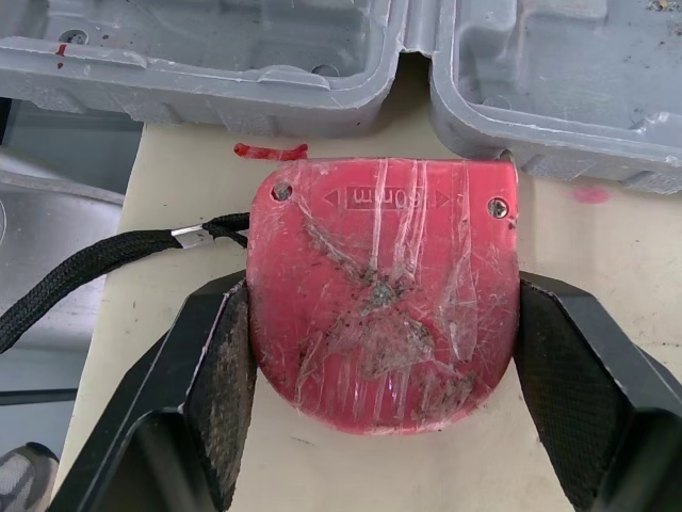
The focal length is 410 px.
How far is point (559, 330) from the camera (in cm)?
7.4
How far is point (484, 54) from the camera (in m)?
0.111
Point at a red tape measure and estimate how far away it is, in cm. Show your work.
Location: (384, 289)
Endpoints: (383, 158), (383, 432)
Span in pixels = 432 - 158 = 274 px
Actual span ~ 5.8 cm
Depth = focal length * actual span / span in pixels = 410 * 5.8 / 274 = 8.7 cm
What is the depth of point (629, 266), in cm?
10.7
